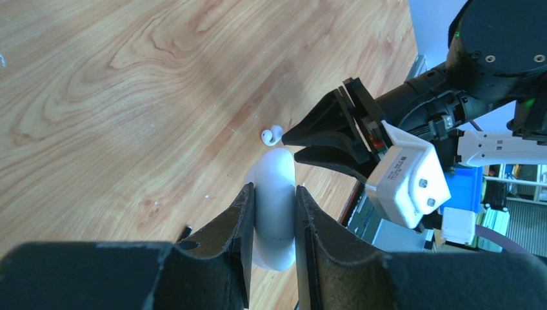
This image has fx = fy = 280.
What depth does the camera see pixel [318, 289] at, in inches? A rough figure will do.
3 in

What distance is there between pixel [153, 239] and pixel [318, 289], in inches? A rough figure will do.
8 in

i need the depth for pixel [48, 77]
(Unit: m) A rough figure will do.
0.18 m

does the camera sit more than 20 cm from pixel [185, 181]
Yes

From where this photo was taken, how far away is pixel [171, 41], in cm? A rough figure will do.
24 cm

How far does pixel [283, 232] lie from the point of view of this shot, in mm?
134 mm

